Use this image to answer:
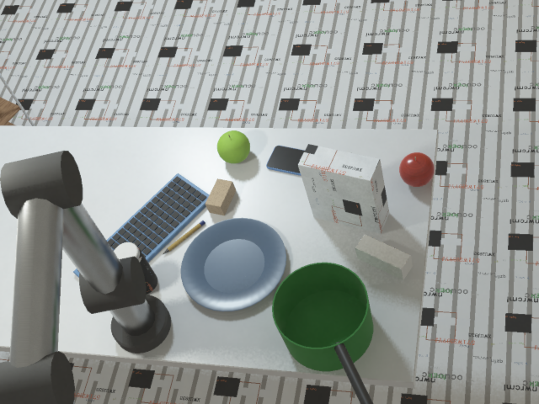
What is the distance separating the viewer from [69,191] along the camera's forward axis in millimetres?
1487

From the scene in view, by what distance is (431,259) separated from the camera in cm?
266.5

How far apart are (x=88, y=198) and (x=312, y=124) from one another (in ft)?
3.603

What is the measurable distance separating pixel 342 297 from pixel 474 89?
1395 millimetres

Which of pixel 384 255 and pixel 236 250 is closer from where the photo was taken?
pixel 384 255

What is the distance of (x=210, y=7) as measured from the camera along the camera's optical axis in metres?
3.556

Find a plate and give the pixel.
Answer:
(233,264)

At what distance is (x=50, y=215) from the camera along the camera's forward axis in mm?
1479

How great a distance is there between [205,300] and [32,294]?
0.566 m

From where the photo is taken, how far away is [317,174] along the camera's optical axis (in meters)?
1.866

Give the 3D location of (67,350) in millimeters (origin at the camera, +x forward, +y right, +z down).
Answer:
(1962, -459, 338)

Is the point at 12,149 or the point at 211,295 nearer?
the point at 211,295

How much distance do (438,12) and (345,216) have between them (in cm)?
157.6

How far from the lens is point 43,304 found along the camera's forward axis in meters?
1.446

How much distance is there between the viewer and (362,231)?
1979 mm

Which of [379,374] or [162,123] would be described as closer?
[379,374]

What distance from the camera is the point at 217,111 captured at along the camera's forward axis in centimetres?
321.3

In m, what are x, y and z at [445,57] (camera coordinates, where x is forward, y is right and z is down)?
(3.129, 0.640, -0.524)
